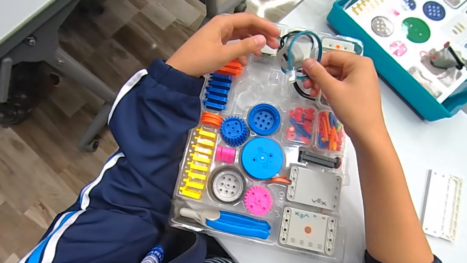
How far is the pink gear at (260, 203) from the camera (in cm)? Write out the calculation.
Edge pixels: (258, 185), (258, 216)
Physical size ≈ 4.4 cm
Size in the image = 216 − 185 = 31 px
Focal length ≈ 230 px
Distance = focal length × physical size / size in the image = 230 × 4.4 / 31 = 32.6 cm
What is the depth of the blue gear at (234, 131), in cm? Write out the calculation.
Edge pixels: (234, 116), (234, 147)
Physical size ≈ 4.7 cm
Size in the image = 147 − 116 = 31 px
Distance = focal length × physical size / size in the image = 230 × 4.7 / 31 = 34.9 cm
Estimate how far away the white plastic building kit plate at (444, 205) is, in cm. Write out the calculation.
Edge pixels: (444, 173), (436, 237)
Physical size ≈ 10.0 cm
Size in the image = √((444 − 436)² + (237 − 173)²) = 64 px
Distance = focal length × physical size / size in the image = 230 × 10.0 / 64 = 35.9 cm
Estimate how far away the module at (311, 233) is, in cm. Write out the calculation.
Edge pixels: (280, 224), (335, 237)
Physical size ≈ 8.2 cm
Size in the image = √((335 − 280)² + (237 − 224)²) = 57 px
Distance = focal length × physical size / size in the image = 230 × 8.2 / 57 = 33.1 cm
